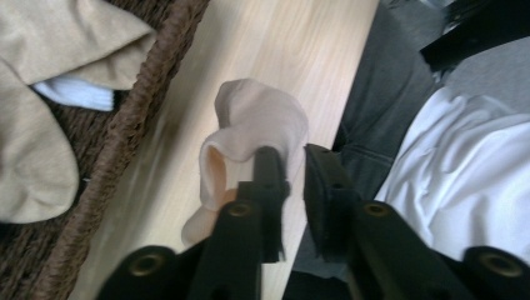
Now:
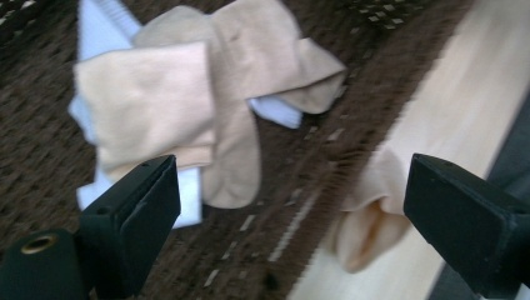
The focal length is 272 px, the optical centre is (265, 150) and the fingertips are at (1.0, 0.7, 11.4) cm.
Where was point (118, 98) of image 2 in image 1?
out of view
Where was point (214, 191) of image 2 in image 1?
[14, 206]
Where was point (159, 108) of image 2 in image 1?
out of view
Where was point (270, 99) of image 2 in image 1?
[66, 80]
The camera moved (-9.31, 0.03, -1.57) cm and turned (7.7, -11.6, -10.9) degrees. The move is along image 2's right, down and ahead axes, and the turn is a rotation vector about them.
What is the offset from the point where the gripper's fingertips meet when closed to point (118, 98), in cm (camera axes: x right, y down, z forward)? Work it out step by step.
In image 1: out of view, so can't triangulate
Estimated depth ≈ 17.0 cm
Right of the camera = (x - centre x) · depth / focal length = (118 - 265) · 17.0 / 272 = -9.2 cm
Down from the camera = (y - centre y) · depth / focal length = (98 - 150) · 17.0 / 272 = -3.2 cm
Offset = (right, down, depth) - fingertips = (-9.2, -3.2, 17.0) - (1.0, 0.7, 11.4) = (-10.2, -3.9, 5.6) cm
Between the fingers? no
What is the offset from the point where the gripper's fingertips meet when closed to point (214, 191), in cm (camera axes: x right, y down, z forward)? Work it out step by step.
In image 1: (14, 206)
Lens distortion: small
Without the rotation = (14, 206) rotated by (-7.7, 11.6, 10.9) degrees = (88, 196)
Parallax in x = 88 - 214 = -126 px
Pixels from centre = 88 - 265 = -177 px
Depth = (focal length · move right - pixels from centre · move ahead) / parallax = (272 · (-9.31) - (-177) · (-1.57)) / (-126) = (-2532.32 - 277.89) / (-126) = -2810.21 / (-126) = 22.3 cm
Right of the camera = (x - centre x) · depth / focal length = (214 - 265) · 22.3 / 272 = -4.2 cm
Down from the camera = (y - centre y) · depth / focal length = (191 - 150) · 22.3 / 272 = 3.4 cm
Offset = (right, down, depth) - fingertips = (-4.2, 3.4, 22.3) - (1.0, 0.7, 11.4) = (-5.2, 2.7, 10.9) cm
Between the fingers? no
